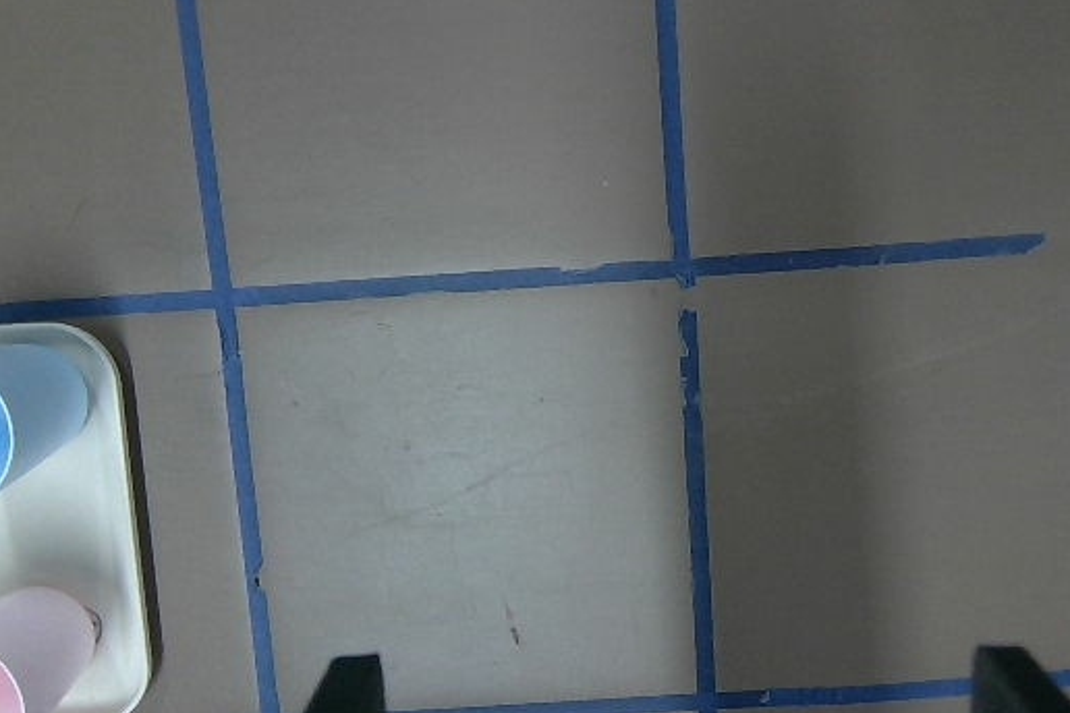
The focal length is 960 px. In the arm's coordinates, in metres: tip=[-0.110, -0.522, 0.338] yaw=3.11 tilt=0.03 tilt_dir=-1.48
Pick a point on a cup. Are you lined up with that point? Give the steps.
Cup: at (5, 403)
Where the gripper would land: (630, 376)
Error right in the image ~ -0.278 m
Error up in the image ~ 0.007 m (measured in the arm's xy plane; from this camera angle, the point appears below the landing spot)
Image right, in the arm's axes = (cos(yaw), sin(yaw)) = (cos(3.11), sin(3.11)) = (-1.000, 0.032)
Image up, in the arm's axes = (-sin(yaw), cos(yaw)) = (-0.032, -1.000)
Move = error right * image right + error up * image up = -0.278 * (-1.000, 0.032) + 0.007 * (-0.032, -1.000) = (0.278, -0.016) m
Target = tip + move = (-0.110, -0.522) + (0.278, -0.016) = (0.168, -0.538) m
Length of the move = sqrt(0.278**2 + (-0.016)**2) = 0.278 m
Lined up (within 0.02 m)? 0.278 >= 0.02, so no
